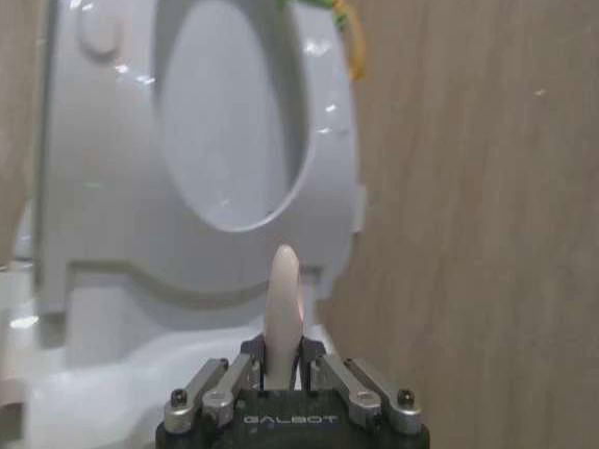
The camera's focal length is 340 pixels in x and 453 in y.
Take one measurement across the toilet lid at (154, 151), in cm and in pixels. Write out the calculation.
Real size ~ 35.2 cm
Edge pixels: (46, 151), (354, 151)
Size in the image = 354 - 46 = 308 px
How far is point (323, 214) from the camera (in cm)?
44.4
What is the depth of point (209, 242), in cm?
37.8
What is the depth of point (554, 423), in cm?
52.5
